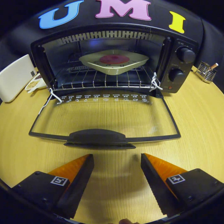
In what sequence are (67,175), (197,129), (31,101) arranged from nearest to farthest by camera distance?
(67,175)
(197,129)
(31,101)

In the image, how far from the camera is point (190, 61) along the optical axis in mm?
129

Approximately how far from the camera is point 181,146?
160mm

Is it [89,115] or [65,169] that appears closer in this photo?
[65,169]

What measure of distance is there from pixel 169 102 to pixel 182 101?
0.181 ft

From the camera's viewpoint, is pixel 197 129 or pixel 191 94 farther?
pixel 191 94

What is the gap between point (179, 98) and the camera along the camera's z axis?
264mm

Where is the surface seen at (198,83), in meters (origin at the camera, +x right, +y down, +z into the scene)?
(0.403, -0.162, 0.333)

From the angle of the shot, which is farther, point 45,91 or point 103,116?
point 45,91

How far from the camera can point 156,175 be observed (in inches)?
3.10

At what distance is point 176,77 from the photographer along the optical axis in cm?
17.1

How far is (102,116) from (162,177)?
0.585ft

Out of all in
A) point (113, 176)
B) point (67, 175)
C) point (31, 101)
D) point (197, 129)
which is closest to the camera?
point (67, 175)

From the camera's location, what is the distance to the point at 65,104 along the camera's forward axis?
0.25 metres

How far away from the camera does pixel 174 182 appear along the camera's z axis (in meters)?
0.05

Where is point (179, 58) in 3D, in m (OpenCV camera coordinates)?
(0.128, -0.120, 0.138)

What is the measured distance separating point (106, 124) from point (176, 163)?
0.17 m

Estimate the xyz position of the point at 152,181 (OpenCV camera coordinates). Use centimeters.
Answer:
(4.4, 8.7, 8.0)

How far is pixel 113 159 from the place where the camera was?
0.512 ft

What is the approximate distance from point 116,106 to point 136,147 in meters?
0.12

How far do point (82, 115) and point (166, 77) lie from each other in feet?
0.70

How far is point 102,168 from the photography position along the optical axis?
14.6 cm

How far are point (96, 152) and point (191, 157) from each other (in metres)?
0.19
